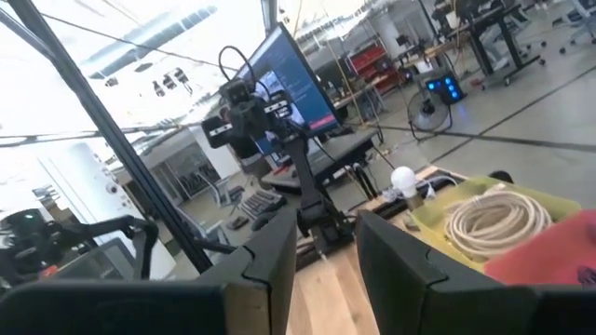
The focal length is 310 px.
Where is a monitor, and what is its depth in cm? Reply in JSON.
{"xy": [282, 70], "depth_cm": 114.0}
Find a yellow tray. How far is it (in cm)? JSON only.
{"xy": [429, 215], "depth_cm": 69.6}
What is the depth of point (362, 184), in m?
1.821
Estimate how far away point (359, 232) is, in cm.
10.1
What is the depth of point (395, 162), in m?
3.785
